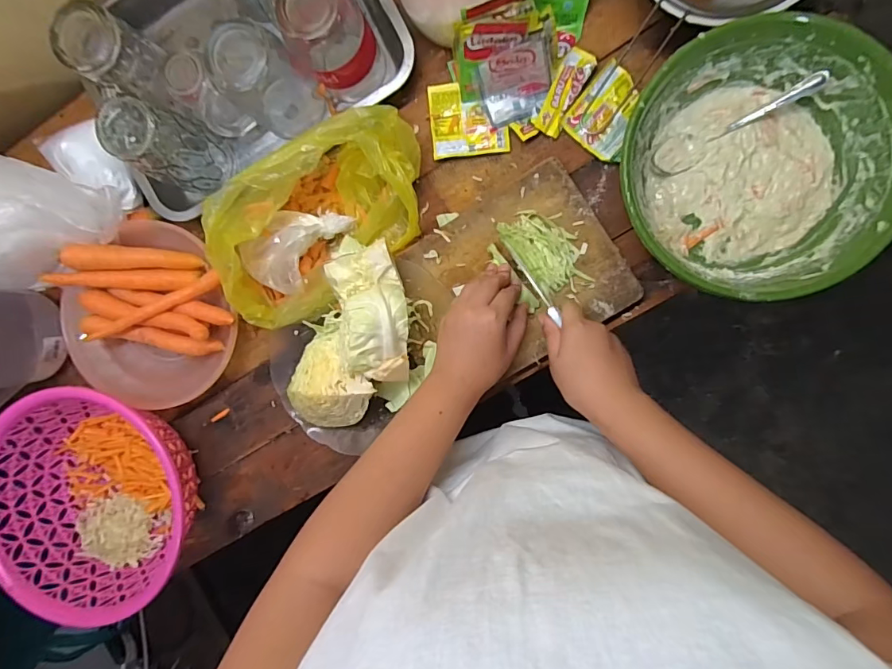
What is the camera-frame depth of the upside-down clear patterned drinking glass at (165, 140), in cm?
50.0
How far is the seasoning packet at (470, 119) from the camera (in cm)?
52.4
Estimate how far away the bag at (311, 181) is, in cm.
49.9
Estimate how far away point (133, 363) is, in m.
0.520
